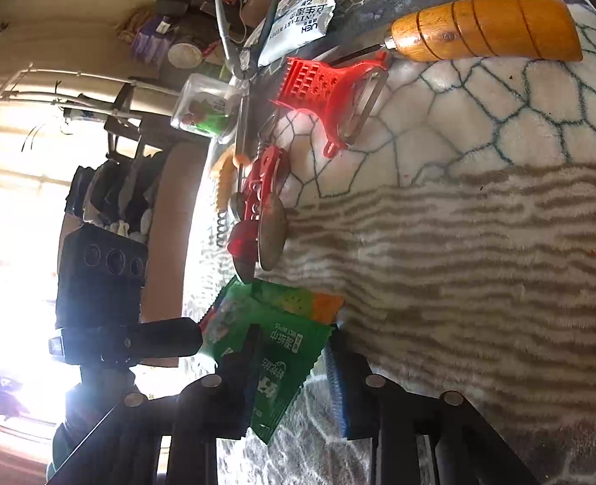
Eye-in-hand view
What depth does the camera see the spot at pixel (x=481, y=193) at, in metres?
0.078 metres
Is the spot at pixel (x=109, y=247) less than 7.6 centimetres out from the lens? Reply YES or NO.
NO
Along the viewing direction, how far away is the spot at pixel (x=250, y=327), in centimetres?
12.2 centimetres
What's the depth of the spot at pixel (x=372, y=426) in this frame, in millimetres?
61 millimetres
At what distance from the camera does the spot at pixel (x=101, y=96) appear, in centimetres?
98.0 centimetres
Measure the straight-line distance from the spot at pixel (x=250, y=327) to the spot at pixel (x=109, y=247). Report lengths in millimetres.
148 millimetres
